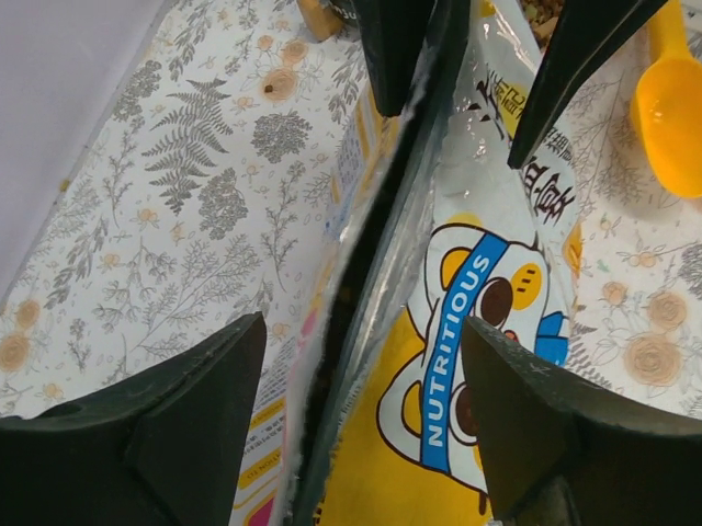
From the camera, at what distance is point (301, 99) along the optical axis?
48.6 cm

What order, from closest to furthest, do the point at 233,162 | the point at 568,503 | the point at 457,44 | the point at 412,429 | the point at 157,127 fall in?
the point at 568,503 → the point at 457,44 → the point at 412,429 → the point at 233,162 → the point at 157,127

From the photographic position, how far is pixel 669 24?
37.6 cm

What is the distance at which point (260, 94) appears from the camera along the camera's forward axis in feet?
1.64

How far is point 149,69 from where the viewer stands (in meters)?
0.54

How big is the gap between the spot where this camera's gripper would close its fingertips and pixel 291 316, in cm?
28.7

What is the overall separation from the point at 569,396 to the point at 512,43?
0.557ft

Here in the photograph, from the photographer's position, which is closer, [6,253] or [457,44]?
[457,44]

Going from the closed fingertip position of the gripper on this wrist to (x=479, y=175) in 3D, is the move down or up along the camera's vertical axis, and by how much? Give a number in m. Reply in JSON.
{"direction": "up", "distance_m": 0.055}

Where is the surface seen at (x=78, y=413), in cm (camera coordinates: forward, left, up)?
(7.3, 4.2, -2.3)

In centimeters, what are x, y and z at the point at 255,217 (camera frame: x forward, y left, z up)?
(46.4, 9.3, 4.4)

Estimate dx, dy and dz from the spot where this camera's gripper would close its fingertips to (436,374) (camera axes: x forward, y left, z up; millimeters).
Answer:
(34, -30, -23)

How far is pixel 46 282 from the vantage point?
503mm

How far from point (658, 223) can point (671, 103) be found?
10.0 cm

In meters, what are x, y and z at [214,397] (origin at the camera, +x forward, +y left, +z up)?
(0.104, 0.030, -0.030)

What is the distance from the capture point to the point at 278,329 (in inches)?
16.89

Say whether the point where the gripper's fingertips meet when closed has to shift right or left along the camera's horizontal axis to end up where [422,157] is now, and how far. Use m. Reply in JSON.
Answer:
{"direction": "right", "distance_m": 0.020}

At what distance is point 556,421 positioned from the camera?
7.5 cm

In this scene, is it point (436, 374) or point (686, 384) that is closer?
point (436, 374)

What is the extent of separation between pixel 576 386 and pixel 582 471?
0.085ft

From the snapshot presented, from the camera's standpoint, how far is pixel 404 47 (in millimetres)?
141

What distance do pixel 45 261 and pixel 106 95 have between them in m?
0.20

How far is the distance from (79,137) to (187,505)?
0.56 metres

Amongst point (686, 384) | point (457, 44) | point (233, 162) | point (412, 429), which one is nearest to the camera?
point (457, 44)

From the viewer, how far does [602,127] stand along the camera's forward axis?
0.40 meters

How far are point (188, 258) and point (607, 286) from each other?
38.0 centimetres
